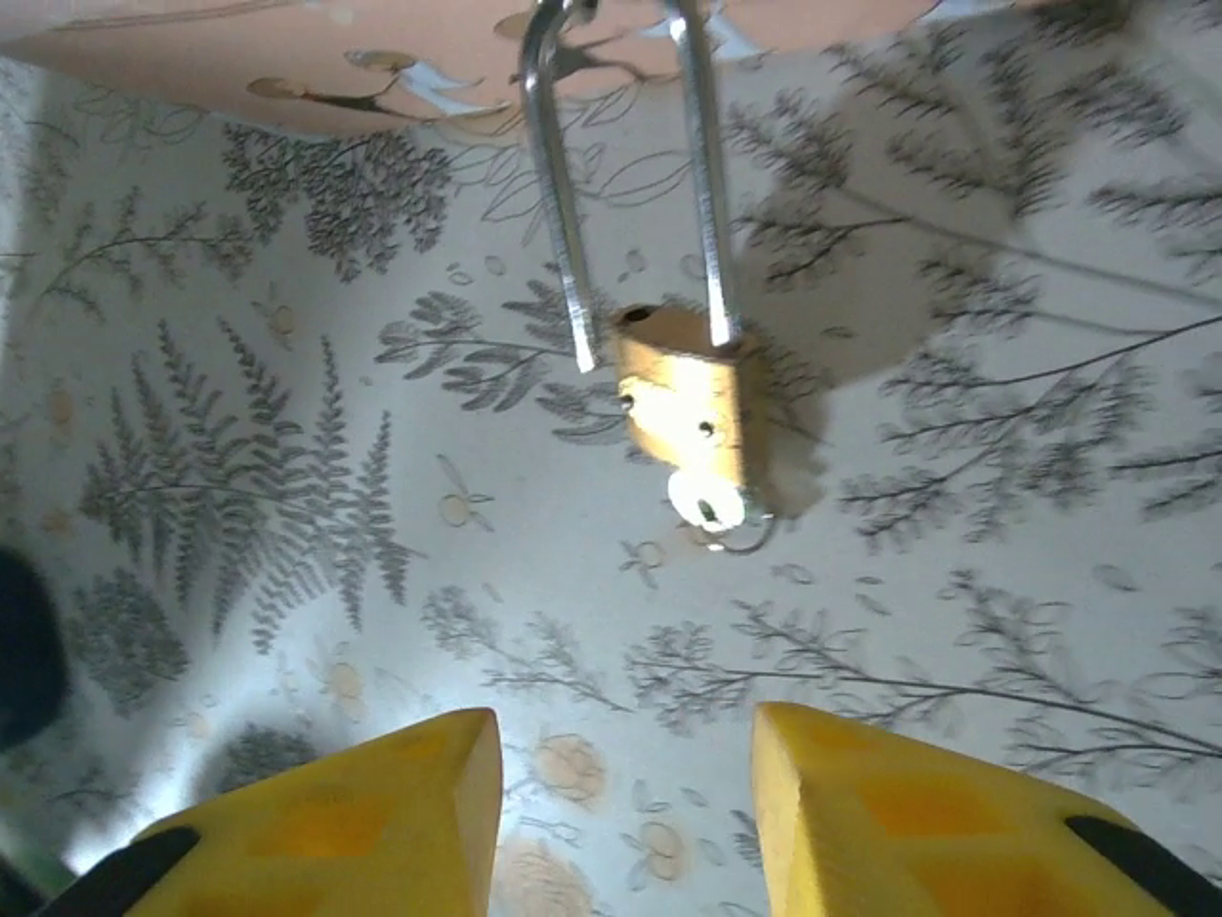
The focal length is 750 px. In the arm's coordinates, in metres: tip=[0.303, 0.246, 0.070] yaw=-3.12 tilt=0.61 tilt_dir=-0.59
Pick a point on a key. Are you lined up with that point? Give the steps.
Key: pixel (703, 507)
Going straight down, the gripper lands at: (772, 614)
Error right in the picture ≈ -0.012 m
Error up in the picture ≈ 0.021 m
Picture right, in the arm's axes = (cos(yaw), sin(yaw)) = (cos(-3.12), sin(-3.12)) = (-1.000, -0.022)
Picture up, in the arm's axes = (-sin(yaw), cos(yaw)) = (0.022, -1.000)
Move = error right × picture right + error up × picture up = -0.012 × (-1.000, -0.022) + 0.021 × (0.022, -1.000) = (0.012, -0.021) m
New position = tip + move = (0.303, 0.246) + (0.012, -0.021) = (0.315, 0.225) m
Length of the move = √(0.012² + (-0.021)²) = 0.024 m
Lined up (within 0.02 m)? 0.024 ≥ 0.02, so no
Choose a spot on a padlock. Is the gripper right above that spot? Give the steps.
Padlock: pixel (692, 411)
Going straight down, the gripper lands at: (772, 614)
Error right in the picture ≈ -0.008 m
Error up in the picture ≈ 0.039 m
Picture right, in the arm's axes = (cos(yaw), sin(yaw)) = (cos(-3.12), sin(-3.12)) = (-1.000, -0.022)
Picture up, in the arm's axes = (-sin(yaw), cos(yaw)) = (0.022, -1.000)
Move = error right × picture right + error up × picture up = -0.008 × (-1.000, -0.022) + 0.039 × (0.022, -1.000) = (0.009, -0.039) m
New position = tip + move = (0.303, 0.246) + (0.009, -0.039) = (0.312, 0.207) m
Length of the move = √(0.009² + (-0.039)²) = 0.040 m
Lined up (within 0.02 m)? 0.040 ≥ 0.02, so no
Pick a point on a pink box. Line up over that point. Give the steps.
Pink box: pixel (230, 39)
Going straight down, the gripper lands at: (772, 614)
Error right in the picture ≈ -0.072 m
Error up in the picture ≈ 0.101 m
Picture right, in the arm's axes = (cos(yaw), sin(yaw)) = (cos(-3.12), sin(-3.12)) = (-1.000, -0.022)
Picture up, in the arm's axes = (-sin(yaw), cos(yaw)) = (0.022, -1.000)
Move = error right × picture right + error up × picture up = -0.072 × (-1.000, -0.022) + 0.101 × (0.022, -1.000) = (0.074, -0.099) m
New position = tip + move = (0.303, 0.246) + (0.074, -0.099) = (0.377, 0.147) m
Length of the move = √(0.074² + (-0.099)²) = 0.124 m
Lined up already (within 0.02 m)? 0.124 ≥ 0.02, so no
